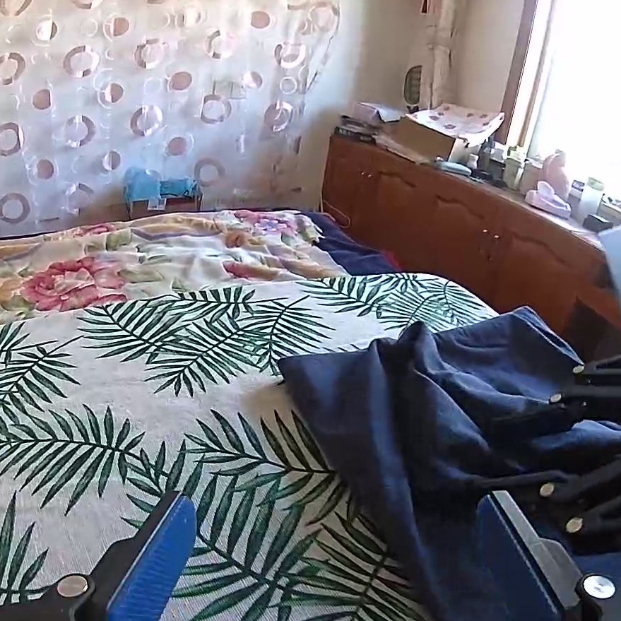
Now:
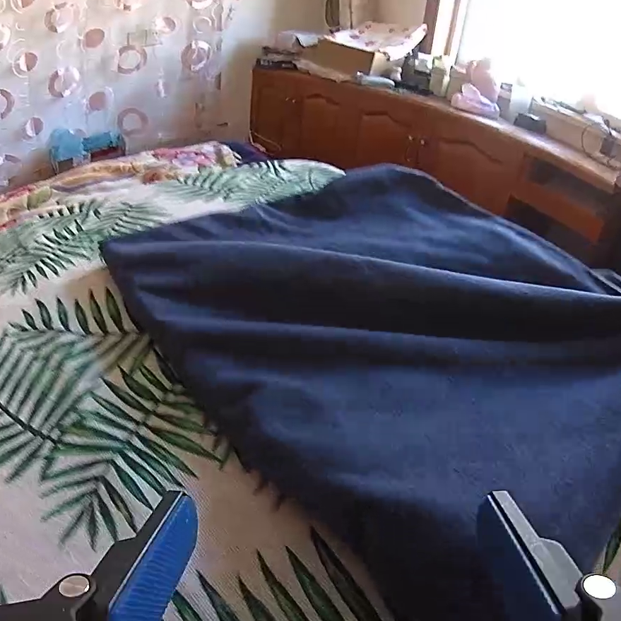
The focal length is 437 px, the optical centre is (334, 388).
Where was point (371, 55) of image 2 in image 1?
[452, 140]
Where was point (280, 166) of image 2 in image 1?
[415, 280]
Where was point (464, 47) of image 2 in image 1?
[537, 138]
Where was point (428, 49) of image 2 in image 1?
[504, 139]
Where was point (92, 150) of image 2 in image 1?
[167, 196]
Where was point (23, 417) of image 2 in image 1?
[238, 558]
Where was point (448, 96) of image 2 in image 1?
[522, 190]
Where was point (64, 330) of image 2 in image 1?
[260, 458]
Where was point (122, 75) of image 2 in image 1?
[204, 124]
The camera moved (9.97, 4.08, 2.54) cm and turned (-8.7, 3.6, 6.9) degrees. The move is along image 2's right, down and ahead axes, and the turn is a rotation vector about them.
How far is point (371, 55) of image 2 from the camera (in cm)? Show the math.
Same point in image 1: (452, 140)
Lens distortion: too large to triangulate
Depth by eye: about 133.5 cm
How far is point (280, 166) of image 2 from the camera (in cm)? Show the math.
Same point in image 1: (415, 280)
Lens distortion: too large to triangulate
Depth by eye: about 42.5 cm
